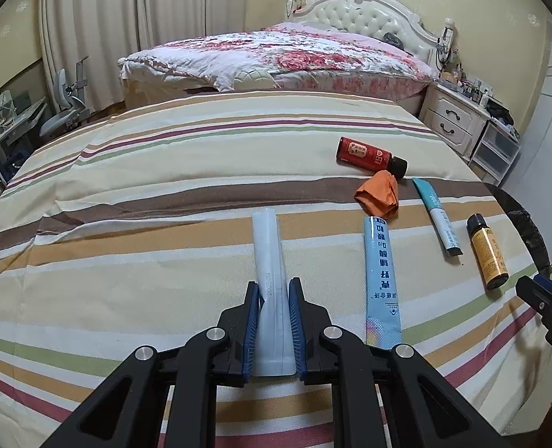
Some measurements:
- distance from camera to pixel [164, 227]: 16.2cm
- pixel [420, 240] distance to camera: 16.4cm
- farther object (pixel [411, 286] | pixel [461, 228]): pixel [461, 228]
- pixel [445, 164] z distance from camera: 24.6cm
